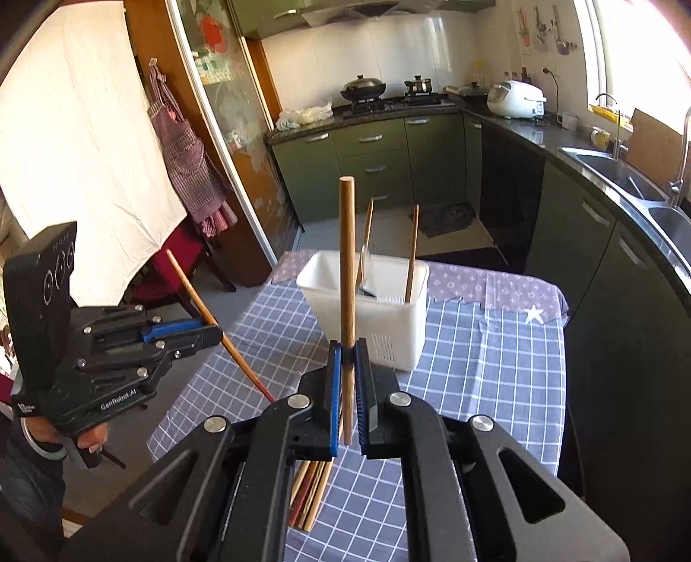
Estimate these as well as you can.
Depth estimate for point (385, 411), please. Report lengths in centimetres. 7.8 cm
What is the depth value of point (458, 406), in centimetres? 30.4 cm
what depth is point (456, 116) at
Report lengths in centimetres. 133.6 cm
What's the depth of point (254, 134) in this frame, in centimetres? 138.9 cm
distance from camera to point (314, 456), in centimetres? 6.7 cm
